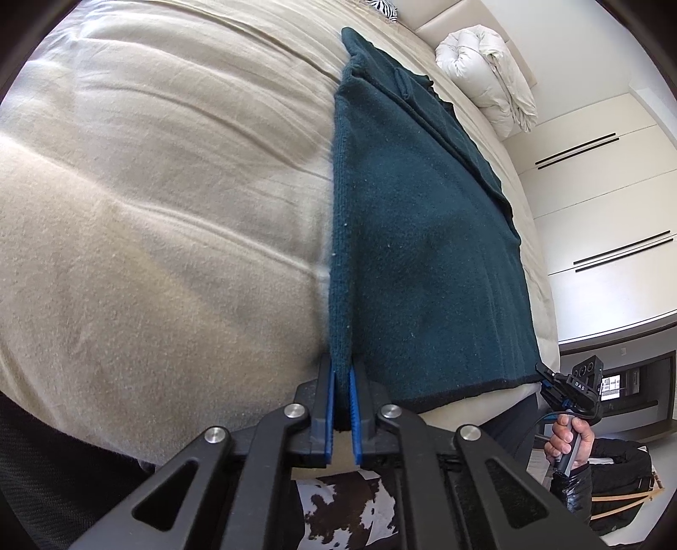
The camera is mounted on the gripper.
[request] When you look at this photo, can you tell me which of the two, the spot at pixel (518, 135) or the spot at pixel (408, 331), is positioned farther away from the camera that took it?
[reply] spot at pixel (518, 135)
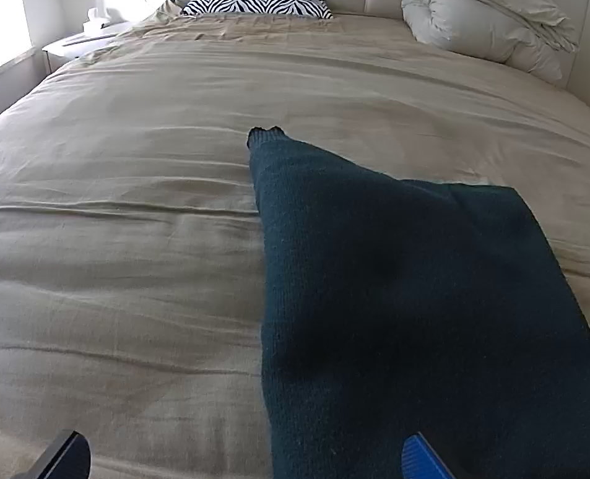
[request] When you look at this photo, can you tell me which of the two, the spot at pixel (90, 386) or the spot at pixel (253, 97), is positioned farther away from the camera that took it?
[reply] spot at pixel (253, 97)
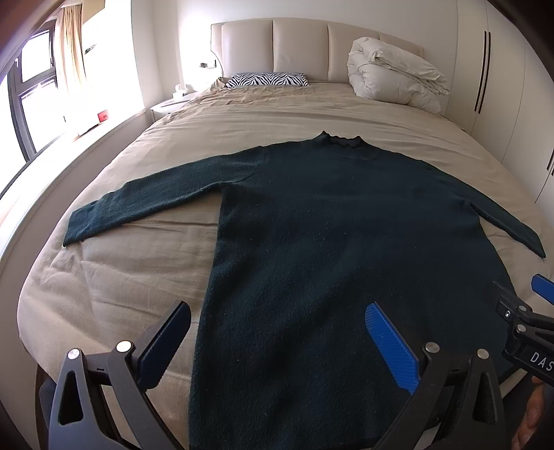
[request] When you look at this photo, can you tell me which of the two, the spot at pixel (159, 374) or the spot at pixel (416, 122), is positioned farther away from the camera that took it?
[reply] spot at pixel (416, 122)
